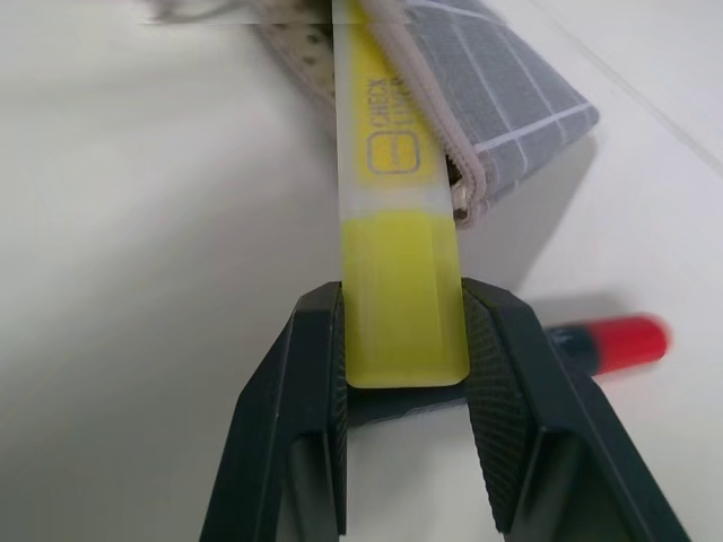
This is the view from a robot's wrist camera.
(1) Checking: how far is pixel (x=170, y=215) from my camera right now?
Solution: Approximately 14.0 centimeters.
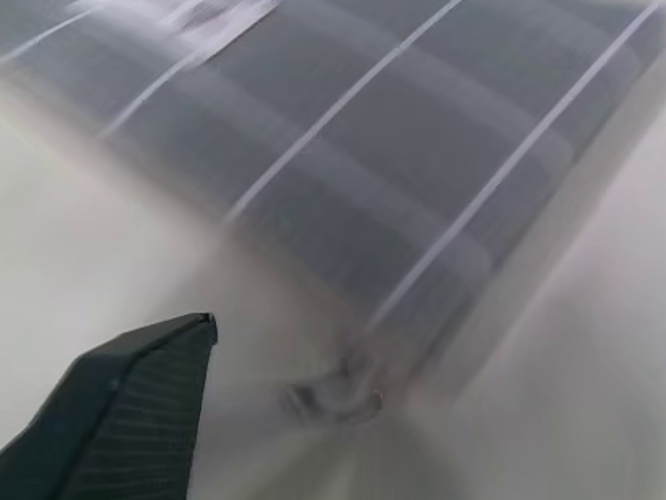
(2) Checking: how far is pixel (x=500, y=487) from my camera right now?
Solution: Approximately 12.0 centimeters.
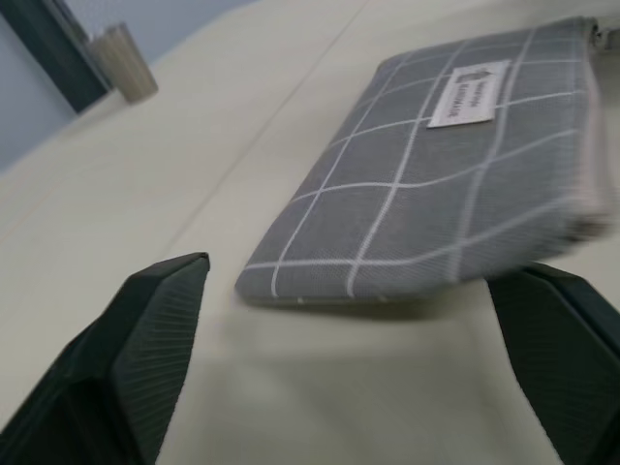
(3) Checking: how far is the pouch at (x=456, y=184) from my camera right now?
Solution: Approximately 12.5 centimeters.
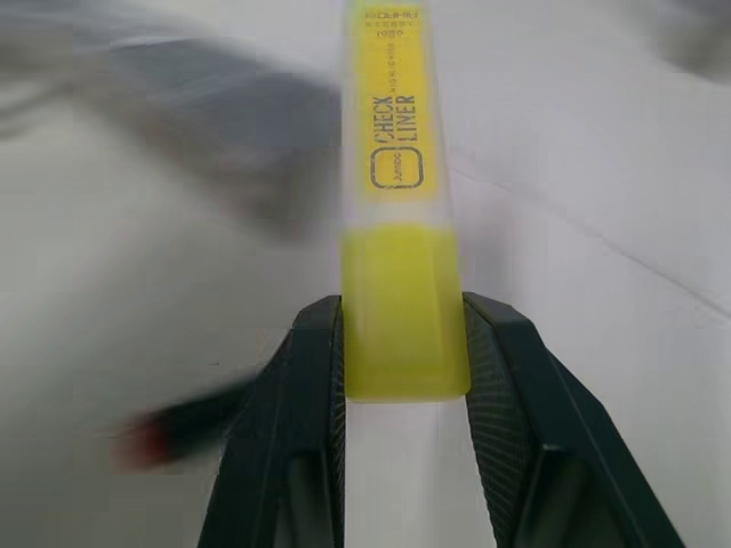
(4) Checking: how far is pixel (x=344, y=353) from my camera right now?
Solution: Approximately 8.6 centimeters.
